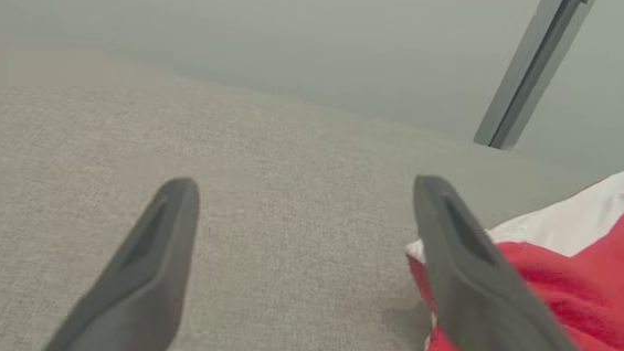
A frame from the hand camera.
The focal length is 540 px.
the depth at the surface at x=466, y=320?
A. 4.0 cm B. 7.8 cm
B.
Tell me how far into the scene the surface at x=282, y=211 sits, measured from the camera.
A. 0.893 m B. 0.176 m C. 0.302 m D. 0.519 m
C.
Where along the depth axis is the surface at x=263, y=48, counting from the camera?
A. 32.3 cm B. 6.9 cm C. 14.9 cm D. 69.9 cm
D.
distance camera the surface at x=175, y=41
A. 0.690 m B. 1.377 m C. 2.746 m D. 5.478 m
A.
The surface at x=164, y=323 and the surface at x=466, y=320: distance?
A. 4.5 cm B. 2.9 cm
A.
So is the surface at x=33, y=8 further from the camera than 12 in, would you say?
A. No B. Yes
B.
